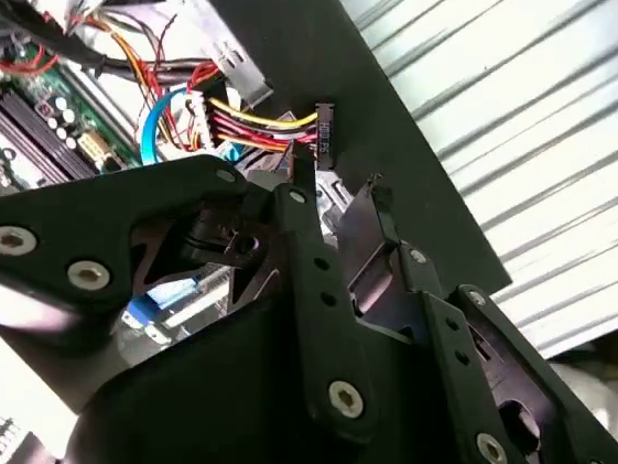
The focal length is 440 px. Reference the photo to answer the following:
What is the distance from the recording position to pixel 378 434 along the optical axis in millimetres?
70

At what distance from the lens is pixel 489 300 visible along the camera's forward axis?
12.3cm

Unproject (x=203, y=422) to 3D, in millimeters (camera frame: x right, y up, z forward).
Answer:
(-15, -26, 60)

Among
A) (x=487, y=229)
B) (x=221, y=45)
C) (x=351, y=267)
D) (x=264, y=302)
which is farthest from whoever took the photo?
(x=487, y=229)

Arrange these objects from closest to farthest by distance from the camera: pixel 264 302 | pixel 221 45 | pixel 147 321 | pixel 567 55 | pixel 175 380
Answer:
pixel 175 380
pixel 264 302
pixel 221 45
pixel 147 321
pixel 567 55

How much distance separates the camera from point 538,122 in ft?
1.10

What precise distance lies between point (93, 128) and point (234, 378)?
31.7cm

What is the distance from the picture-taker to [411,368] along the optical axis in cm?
8.7

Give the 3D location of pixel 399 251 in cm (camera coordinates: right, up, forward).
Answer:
(2.6, -0.6, 12.4)

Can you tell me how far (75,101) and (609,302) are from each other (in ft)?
1.61

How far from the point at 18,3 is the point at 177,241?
194 millimetres

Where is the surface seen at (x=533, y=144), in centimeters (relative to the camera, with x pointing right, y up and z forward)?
(17.8, 6.9, 34.3)

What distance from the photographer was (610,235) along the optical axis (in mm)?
376

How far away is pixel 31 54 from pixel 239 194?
29.1 cm

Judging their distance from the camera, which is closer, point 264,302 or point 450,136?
point 264,302

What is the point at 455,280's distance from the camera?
0.20 metres

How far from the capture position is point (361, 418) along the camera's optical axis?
6.3 cm

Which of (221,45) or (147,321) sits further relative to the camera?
(147,321)

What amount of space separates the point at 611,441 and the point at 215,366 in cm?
8.1

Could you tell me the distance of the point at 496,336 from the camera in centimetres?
10.9

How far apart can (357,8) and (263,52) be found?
0.18m

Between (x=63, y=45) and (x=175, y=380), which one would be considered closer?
(x=175, y=380)

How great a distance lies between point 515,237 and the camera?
383mm
